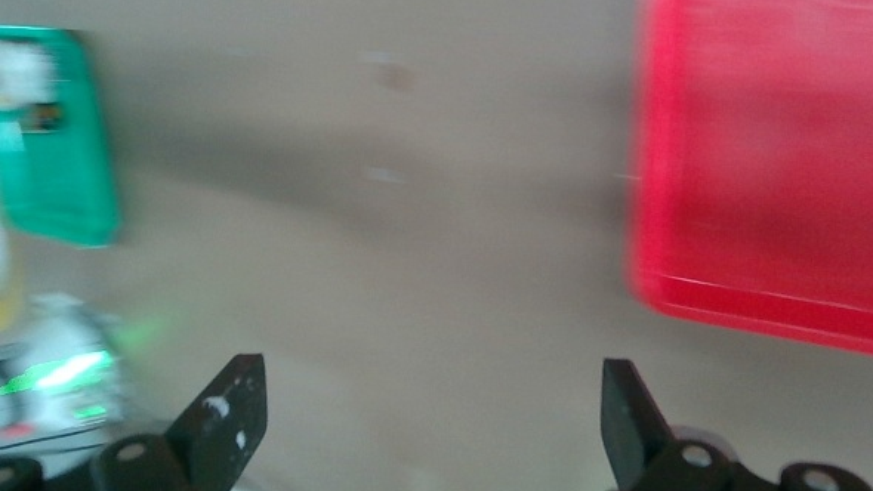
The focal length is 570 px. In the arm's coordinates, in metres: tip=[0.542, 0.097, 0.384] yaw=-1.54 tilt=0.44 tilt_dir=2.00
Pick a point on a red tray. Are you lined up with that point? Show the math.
Red tray: pixel (793, 158)
Going straight down, the gripper lands at: (635, 113)
Error right in the picture ≈ 0.130 m
Error up in the picture ≈ -0.028 m
Picture right, in the arm's axes = (cos(yaw), sin(yaw)) = (cos(-1.54), sin(-1.54)) = (0.031, -1.000)
Picture up, in the arm's axes = (-sin(yaw), cos(yaw)) = (1.000, 0.031)
Move = error right * picture right + error up * picture up = 0.130 * (0.031, -1.000) + (-0.028) * (1.000, 0.031) = (-0.024, -0.131) m
Goal = tip + move = (0.542, 0.097) + (-0.024, -0.131) = (0.518, -0.034) m
Length of the move = sqrt((-0.024)^2 + (-0.131)^2) = 0.133 m
Lined up (within 0.02 m)? 0.133 >= 0.02, so no
